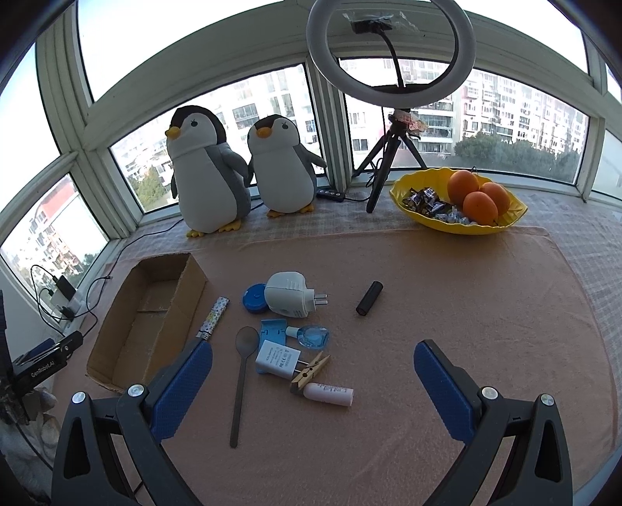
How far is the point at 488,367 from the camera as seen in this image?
22.1cm

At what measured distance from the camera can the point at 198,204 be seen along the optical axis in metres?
0.470

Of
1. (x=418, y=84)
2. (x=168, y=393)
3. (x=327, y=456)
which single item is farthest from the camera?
(x=418, y=84)

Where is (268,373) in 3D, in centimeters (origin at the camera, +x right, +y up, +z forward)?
(-5.5, -13.0, 28.0)

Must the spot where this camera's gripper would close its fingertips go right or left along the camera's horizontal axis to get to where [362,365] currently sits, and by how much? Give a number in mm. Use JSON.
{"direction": "right", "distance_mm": 59}

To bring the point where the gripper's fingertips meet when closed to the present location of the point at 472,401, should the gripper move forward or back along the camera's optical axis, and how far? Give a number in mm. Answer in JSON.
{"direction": "back", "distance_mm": 71}

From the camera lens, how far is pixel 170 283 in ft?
1.387

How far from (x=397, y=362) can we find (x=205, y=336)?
0.269 metres

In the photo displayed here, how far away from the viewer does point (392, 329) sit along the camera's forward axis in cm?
29.2

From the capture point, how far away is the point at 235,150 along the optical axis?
1.682 ft

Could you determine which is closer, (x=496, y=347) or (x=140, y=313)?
(x=496, y=347)

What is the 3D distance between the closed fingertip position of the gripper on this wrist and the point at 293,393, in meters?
0.170

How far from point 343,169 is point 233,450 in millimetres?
550

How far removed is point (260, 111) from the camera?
44.4 cm

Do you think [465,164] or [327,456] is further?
[465,164]

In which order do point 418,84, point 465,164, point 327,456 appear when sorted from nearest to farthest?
point 327,456 < point 418,84 < point 465,164

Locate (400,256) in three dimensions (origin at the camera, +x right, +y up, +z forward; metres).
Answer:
(0.143, 0.023, 0.372)

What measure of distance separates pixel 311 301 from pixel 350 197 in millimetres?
305

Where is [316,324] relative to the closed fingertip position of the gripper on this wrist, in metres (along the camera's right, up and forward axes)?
(0.005, -0.035, 0.190)

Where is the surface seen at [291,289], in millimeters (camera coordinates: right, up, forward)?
(-26, -23, 301)

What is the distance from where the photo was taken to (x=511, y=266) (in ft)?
1.014

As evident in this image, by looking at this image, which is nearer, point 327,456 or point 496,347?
point 327,456

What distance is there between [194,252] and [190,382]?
46.2 centimetres

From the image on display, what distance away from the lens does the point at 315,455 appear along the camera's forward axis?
0.202 m

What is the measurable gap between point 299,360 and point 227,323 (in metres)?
0.133

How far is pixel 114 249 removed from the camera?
1.980 ft

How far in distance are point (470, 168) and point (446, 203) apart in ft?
0.704
